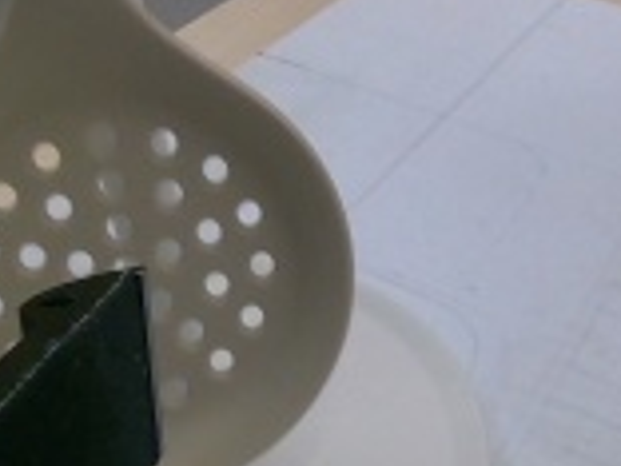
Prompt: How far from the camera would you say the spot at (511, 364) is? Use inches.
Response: Estimated at 13.9 in.

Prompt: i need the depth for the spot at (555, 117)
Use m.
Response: 0.495 m from the camera.

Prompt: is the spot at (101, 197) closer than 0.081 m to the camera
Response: No.

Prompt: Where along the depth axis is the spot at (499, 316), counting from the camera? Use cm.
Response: It's roughly 37.5 cm from the lens.

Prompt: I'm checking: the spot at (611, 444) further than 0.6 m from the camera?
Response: No.

